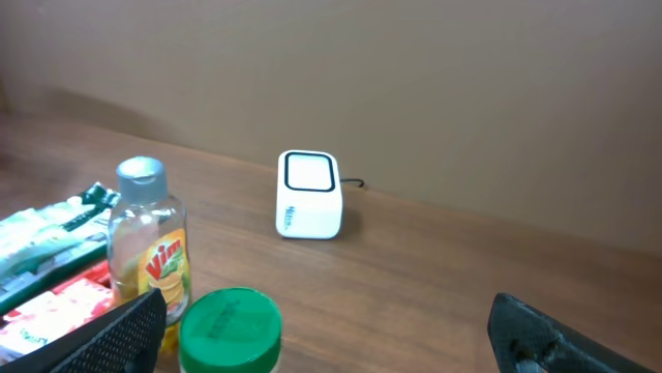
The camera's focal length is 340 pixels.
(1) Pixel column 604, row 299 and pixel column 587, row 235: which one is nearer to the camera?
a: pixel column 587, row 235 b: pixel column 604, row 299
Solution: b
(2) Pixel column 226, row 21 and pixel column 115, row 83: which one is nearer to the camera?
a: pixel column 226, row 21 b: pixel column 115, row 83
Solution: a
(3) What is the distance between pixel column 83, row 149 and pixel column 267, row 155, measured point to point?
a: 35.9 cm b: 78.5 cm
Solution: a
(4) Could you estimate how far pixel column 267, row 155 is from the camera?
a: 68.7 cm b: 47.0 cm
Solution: a
